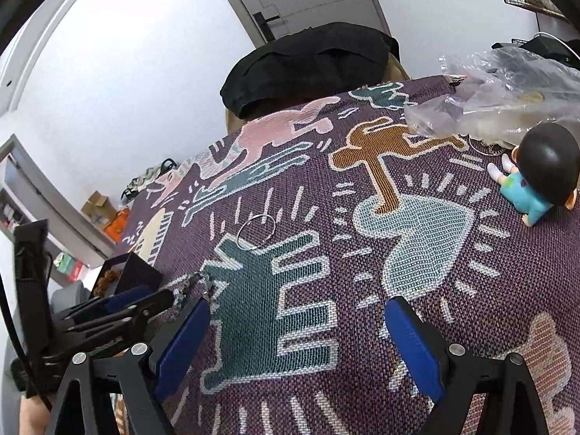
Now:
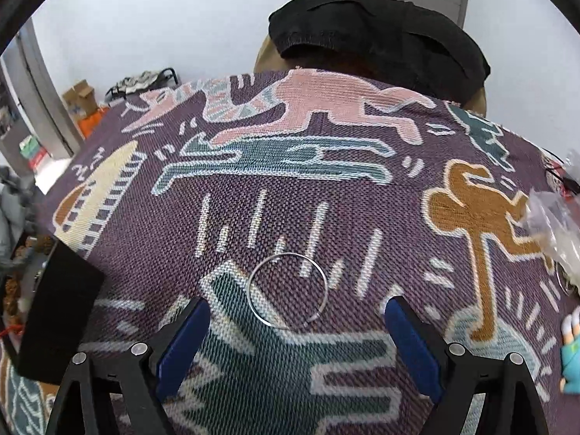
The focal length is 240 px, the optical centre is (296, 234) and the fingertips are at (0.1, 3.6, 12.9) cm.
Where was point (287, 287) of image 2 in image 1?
[255, 231]
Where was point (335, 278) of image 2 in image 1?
[279, 217]
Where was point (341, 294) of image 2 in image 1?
[282, 223]
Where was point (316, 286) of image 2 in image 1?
[269, 224]
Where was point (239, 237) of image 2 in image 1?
[230, 222]
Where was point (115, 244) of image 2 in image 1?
[166, 259]
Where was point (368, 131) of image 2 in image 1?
[296, 140]
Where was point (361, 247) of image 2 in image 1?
[292, 198]
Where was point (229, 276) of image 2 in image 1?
[227, 239]
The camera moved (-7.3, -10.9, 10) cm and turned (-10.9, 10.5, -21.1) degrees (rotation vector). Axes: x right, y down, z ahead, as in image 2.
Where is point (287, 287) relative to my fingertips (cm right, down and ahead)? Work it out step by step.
In image 1: (255, 231)
Lens distortion: small
Without the rotation = (255, 231) rotated by (10.9, -10.5, 21.1) degrees = (220, 160)
Parallax in y = 160 - 287 = -127 px
Pixels from centre = 160 - 234 = -74 px
Depth = (focal length * move down - pixels from centre * move ahead) / parallax = (240 * (-10.9) - (-74) * 10) / (-127) = (-2616 - (-740)) / (-127) = -1876 / (-127) = 14.8 cm
Right of the camera = (x - centre x) * depth / focal length = (287 - 296) * 14.8 / 240 = -0.6 cm
Down from the camera = (y - centre y) * depth / focal length = (287 - 234) * 14.8 / 240 = 3.3 cm
From the fingertips = (right, down, depth) - fingertips = (-0.6, 3.3, 14.8) - (0.1, 3.6, 12.9) = (-0.7, -0.3, 1.9) cm
Is that point where the fingertips would close? no
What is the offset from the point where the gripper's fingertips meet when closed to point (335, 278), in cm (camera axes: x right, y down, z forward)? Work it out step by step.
In image 1: (279, 217)
Lens distortion: small
Without the rotation = (279, 217) rotated by (10.9, -10.5, 21.1) degrees = (250, 156)
Parallax in y = 156 - 278 = -122 px
Pixels from centre = 156 - 234 = -78 px
Depth = (focal length * move down - pixels from centre * move ahead) / parallax = (240 * (-10.9) - (-78) * 10) / (-122) = (-2616 - (-780)) / (-122) = -1836 / (-122) = 15.0 cm
Right of the camera = (x - centre x) * depth / focal length = (335 - 296) * 15.0 / 240 = 2.4 cm
Down from the camera = (y - centre y) * depth / focal length = (278 - 234) * 15.0 / 240 = 2.8 cm
From the fingertips = (right, down, depth) - fingertips = (2.4, 2.8, 15.0) - (0.1, 3.6, 12.9) = (2.3, -0.8, 2.1) cm
Is that point where the fingertips would close? no
